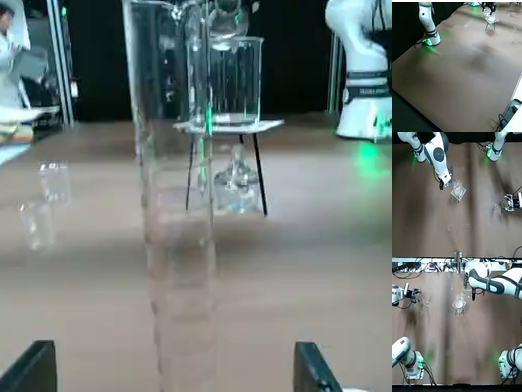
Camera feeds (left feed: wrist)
**Specify the displacement of the fingertips to the graduated cylinder near column 177, row 221, resolved along the gripper's left-right, up-down and forward-back axes.
Options: left by 0cm, then up by 5cm, then forward by 1cm | left by 0cm, then down by 5cm, then forward by 1cm**
left by 0cm, then up by 5cm, then forward by 1cm

